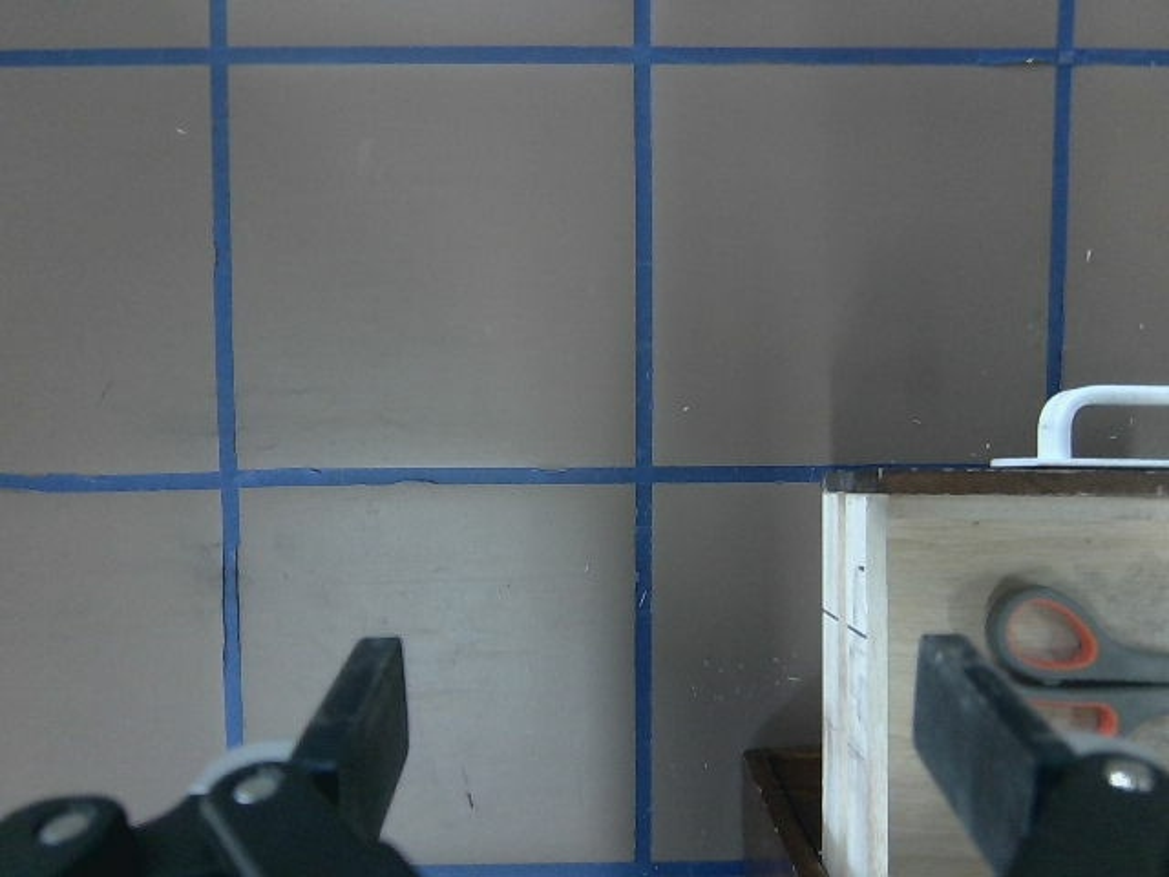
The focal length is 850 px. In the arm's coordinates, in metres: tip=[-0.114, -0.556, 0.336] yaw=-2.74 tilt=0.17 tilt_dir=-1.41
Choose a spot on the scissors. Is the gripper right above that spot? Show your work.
Scissors: pixel (1089, 680)
Where the gripper would land: (609, 482)
Gap right in the picture ≈ 0.208 m
Gap up in the picture ≈ -0.081 m
Picture right, in the arm's axes = (cos(yaw), sin(yaw)) = (cos(-2.74), sin(-2.74)) = (-0.920, -0.391)
Picture up, in the arm's axes = (-sin(yaw), cos(yaw)) = (0.391, -0.920)
Move = gap right * picture right + gap up * picture up = 0.208 * (-0.920, -0.391) + (-0.081) * (0.391, -0.920) = (-0.223, -0.007) m
Goal = tip + move = (-0.114, -0.556) + (-0.223, -0.007) = (-0.337, -0.563) m
Length of the move = sqrt((-0.223)^2 + (-0.007)^2) = 0.223 m
Lined up (within 0.02 m)? 0.223 >= 0.02, so no
